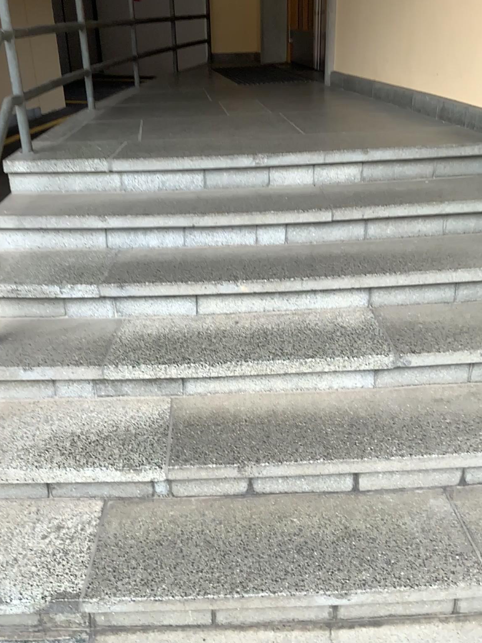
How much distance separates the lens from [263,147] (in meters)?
2.91

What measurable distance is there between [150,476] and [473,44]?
2.35 m

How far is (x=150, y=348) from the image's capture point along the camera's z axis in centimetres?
216

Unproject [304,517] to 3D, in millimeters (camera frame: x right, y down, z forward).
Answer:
(173, 535, 1811)

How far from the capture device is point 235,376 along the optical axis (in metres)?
2.11

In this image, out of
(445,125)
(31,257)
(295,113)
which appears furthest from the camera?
(295,113)

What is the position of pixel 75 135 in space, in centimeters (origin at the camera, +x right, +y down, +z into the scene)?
(-80, -90, 321)

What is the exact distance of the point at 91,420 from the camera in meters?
1.99

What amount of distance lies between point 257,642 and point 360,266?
133cm

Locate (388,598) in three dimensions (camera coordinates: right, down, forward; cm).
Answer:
(36, 67, 161)

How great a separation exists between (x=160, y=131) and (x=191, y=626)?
2.35 meters

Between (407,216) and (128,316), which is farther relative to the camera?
(407,216)

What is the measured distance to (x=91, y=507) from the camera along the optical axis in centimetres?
186

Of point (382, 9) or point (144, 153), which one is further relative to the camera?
point (382, 9)

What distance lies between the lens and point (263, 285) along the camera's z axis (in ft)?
7.67

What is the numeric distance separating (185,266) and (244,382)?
520 mm

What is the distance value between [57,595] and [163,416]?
60cm

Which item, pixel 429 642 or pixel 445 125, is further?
pixel 445 125

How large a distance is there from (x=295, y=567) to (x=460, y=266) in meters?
1.29

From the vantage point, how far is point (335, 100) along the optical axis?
4.07 meters

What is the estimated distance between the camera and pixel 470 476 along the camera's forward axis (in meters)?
1.91

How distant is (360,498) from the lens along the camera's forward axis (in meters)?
1.88

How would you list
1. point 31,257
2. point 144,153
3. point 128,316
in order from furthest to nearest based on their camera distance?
point 144,153, point 31,257, point 128,316
